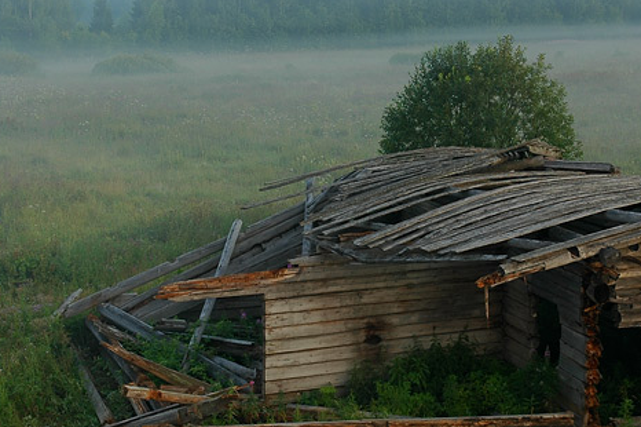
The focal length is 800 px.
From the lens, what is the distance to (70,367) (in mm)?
11005

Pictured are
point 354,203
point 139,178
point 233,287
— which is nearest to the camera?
point 233,287

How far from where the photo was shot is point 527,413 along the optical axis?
28.5 ft

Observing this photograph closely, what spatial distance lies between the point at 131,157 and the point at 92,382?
1915cm

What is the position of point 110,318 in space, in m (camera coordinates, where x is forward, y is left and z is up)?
(12.20, 3.24, -1.63)

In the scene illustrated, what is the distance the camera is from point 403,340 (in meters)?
9.84

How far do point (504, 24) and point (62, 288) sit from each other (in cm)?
6982

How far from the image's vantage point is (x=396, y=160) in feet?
45.9

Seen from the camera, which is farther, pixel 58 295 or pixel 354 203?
pixel 58 295

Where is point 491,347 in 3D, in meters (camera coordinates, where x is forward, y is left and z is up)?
(10.23, -2.19, -1.72)

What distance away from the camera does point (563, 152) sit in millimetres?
15989

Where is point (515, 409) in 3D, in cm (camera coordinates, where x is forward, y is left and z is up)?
(881, -215, -216)

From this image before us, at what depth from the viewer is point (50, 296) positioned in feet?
46.4

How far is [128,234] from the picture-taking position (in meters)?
18.0

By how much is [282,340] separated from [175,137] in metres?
23.7

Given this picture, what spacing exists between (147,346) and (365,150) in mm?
18690

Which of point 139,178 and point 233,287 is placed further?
point 139,178

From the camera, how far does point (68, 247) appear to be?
16.6 metres

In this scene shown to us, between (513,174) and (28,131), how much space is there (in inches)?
1083

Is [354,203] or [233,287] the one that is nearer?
[233,287]

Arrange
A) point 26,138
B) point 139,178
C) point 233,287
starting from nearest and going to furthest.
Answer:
point 233,287 < point 139,178 < point 26,138

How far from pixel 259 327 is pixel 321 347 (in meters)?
1.68

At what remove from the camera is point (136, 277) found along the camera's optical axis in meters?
13.0
